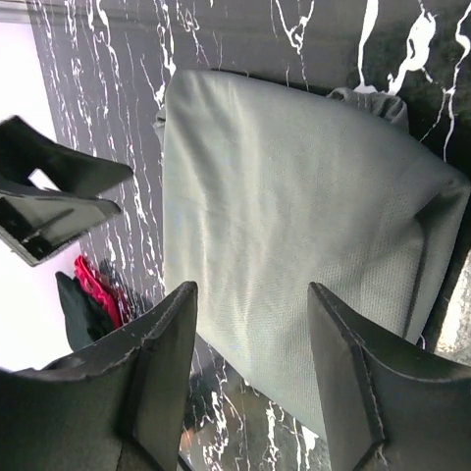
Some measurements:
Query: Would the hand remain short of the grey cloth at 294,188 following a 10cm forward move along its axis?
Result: No
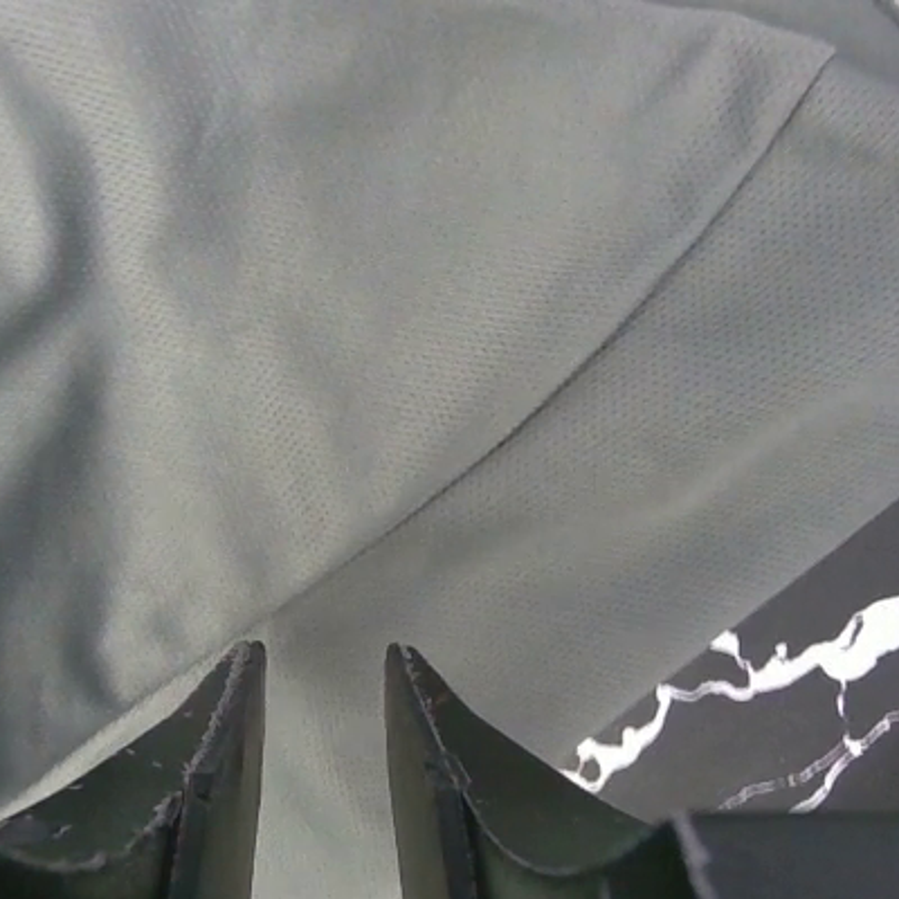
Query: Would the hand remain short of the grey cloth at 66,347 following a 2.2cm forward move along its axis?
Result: Yes
